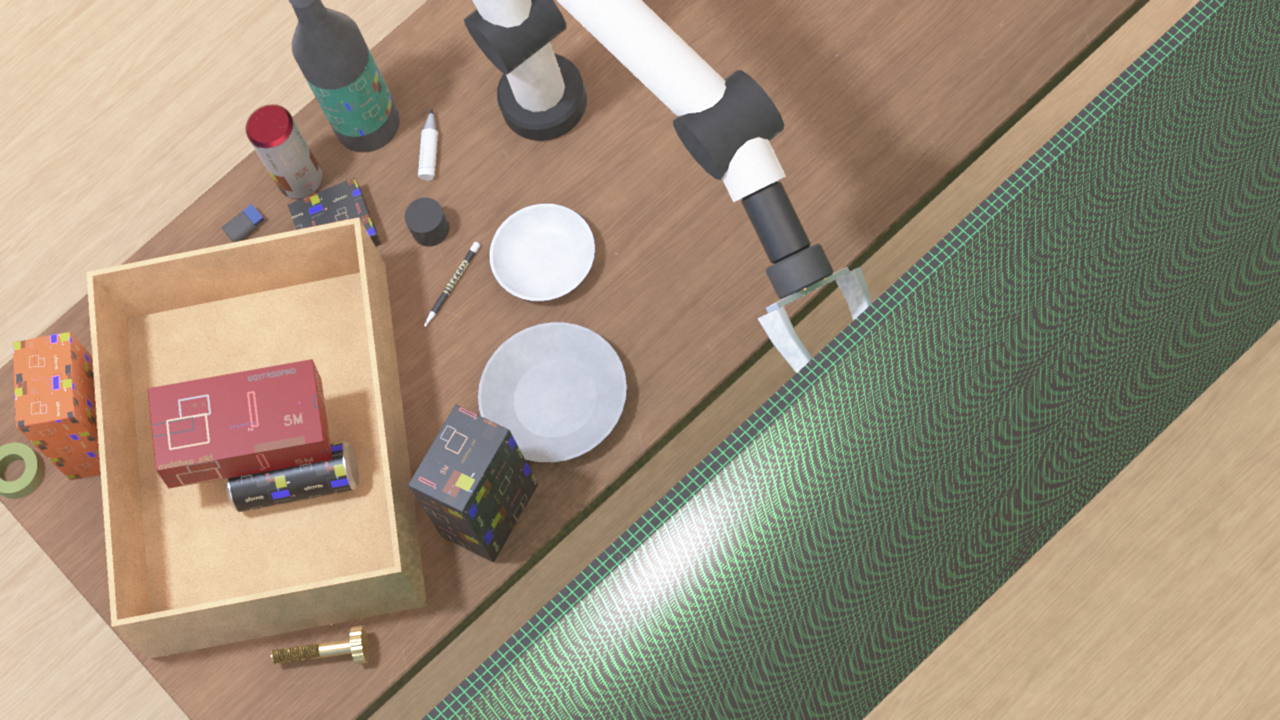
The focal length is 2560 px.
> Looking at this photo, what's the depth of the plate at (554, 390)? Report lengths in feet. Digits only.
9.0
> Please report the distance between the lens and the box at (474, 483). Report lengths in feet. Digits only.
8.3
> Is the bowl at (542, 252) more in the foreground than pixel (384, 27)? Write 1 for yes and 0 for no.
1
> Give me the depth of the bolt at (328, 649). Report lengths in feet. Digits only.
8.7
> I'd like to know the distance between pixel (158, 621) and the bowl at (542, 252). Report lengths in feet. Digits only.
1.9
